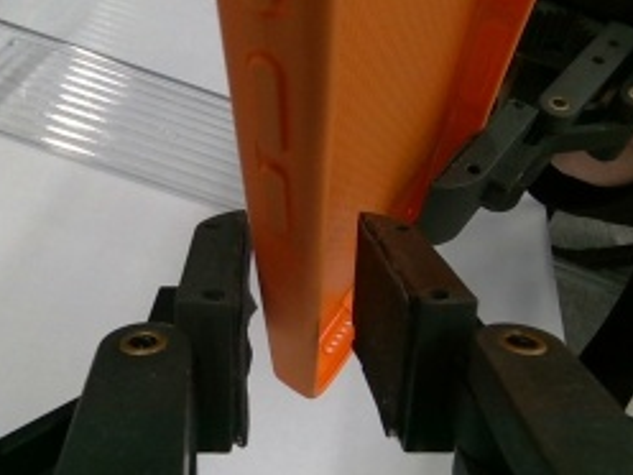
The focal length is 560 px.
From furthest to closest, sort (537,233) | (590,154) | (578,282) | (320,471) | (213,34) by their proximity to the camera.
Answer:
(578,282)
(213,34)
(537,233)
(320,471)
(590,154)

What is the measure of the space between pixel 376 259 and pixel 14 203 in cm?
24.9

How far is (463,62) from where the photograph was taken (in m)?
0.13

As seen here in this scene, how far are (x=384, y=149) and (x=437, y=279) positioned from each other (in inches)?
1.50

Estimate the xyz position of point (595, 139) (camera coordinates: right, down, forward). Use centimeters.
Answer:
(7.4, -2.6, 15.5)

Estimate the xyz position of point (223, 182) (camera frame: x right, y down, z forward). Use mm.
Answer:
(-56, -33, 328)

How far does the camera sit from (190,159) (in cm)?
33.3

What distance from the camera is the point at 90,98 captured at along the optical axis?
13.49 inches

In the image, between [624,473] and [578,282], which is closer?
[624,473]

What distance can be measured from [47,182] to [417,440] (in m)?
0.27

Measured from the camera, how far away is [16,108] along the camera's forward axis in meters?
0.32

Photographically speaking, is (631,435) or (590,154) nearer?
(631,435)

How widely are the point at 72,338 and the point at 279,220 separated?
189mm

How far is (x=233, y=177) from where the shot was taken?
0.33m

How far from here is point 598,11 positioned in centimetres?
17.6

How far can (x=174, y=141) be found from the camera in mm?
339

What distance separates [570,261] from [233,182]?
1316mm

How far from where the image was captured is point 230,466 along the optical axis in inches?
8.75

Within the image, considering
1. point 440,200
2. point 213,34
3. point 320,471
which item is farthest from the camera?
point 213,34

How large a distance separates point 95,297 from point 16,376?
5.1cm

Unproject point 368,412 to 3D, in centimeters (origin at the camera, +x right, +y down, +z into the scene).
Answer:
(2.4, 8.2, 25.8)

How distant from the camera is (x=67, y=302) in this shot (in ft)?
0.81
